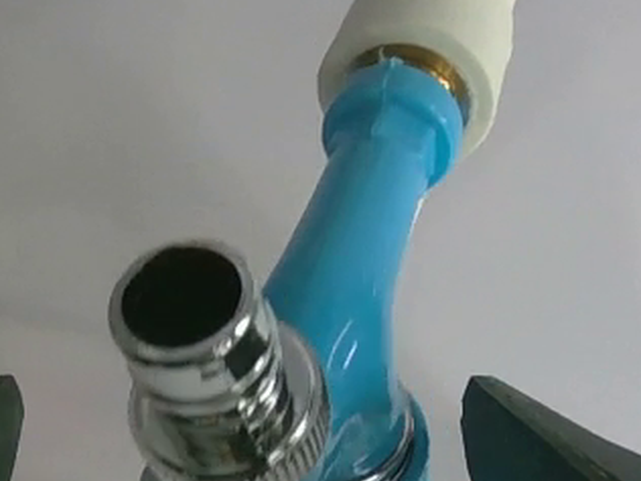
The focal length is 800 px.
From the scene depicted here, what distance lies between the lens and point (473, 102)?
0.169 m

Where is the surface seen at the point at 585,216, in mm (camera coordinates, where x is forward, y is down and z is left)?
(601, -17, -193)

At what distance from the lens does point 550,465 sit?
10.7 cm

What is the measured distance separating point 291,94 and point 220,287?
523 millimetres

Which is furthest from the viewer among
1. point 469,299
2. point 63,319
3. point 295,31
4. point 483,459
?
point 63,319

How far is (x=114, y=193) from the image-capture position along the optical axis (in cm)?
64.1

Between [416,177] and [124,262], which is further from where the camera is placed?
[124,262]

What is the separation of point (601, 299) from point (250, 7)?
13.54 inches

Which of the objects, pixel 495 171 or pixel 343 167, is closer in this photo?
pixel 343 167

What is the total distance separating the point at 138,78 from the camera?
0.597 meters

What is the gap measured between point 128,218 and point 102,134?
0.240 ft

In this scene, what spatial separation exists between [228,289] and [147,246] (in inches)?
23.49

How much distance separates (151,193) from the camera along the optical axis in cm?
63.8

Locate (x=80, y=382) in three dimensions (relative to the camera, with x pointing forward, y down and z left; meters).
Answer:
(0.729, 0.134, 0.228)

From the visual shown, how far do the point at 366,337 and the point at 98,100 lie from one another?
526 mm

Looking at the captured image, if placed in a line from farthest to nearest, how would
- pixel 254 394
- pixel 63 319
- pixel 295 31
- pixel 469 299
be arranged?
pixel 63 319, pixel 469 299, pixel 295 31, pixel 254 394

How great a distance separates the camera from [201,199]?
0.635 meters

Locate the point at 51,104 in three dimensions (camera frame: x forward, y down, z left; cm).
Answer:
(61.1, -10.7, 21.1)

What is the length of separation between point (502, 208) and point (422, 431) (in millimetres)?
469

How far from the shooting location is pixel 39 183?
64.3cm

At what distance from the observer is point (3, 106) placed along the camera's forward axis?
61.5 centimetres

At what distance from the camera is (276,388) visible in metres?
0.088

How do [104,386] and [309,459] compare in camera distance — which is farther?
[104,386]
